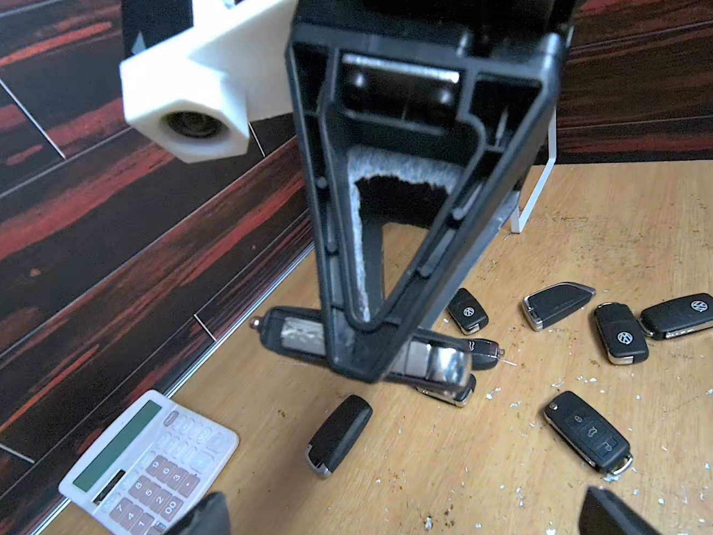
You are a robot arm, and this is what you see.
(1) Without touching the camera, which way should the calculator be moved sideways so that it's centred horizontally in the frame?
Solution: Right.
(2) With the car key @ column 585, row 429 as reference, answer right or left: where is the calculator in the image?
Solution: Left.
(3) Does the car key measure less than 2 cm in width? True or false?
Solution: False.
